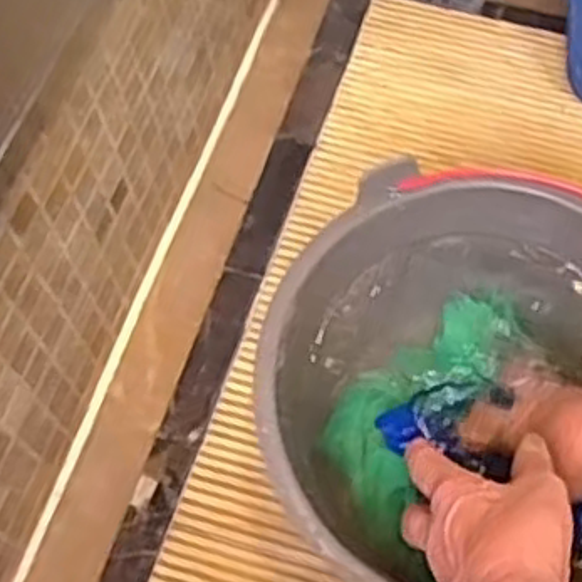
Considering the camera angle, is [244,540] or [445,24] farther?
[445,24]

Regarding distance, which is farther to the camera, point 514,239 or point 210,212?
point 210,212

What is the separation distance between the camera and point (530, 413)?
0.593m

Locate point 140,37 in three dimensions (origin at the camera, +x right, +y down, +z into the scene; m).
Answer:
(-0.108, -0.182, 0.683)

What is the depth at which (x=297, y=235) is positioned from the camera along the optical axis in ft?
2.784

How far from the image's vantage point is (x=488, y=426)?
0.625 metres

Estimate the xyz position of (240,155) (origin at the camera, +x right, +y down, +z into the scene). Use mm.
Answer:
(-47, -127, 889)

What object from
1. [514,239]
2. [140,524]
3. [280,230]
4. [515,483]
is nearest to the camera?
[515,483]

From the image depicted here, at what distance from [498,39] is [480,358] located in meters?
0.426

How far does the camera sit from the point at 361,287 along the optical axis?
0.683m

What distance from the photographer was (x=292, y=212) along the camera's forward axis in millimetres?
860

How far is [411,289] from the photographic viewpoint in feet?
2.350

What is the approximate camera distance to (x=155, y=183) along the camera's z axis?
78.9cm

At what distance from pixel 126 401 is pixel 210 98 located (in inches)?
10.70

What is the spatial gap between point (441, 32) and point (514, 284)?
0.344 metres

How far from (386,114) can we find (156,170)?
0.233m

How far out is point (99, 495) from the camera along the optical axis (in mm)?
755

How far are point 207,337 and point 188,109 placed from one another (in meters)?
0.194

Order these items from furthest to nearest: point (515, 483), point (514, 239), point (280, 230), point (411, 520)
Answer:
point (280, 230), point (514, 239), point (411, 520), point (515, 483)

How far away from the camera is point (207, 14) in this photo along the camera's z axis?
0.797 metres

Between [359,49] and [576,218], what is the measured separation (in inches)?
14.43

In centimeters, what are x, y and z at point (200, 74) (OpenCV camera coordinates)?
(-7.8, -18.5, 81.3)

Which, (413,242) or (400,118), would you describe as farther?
(400,118)
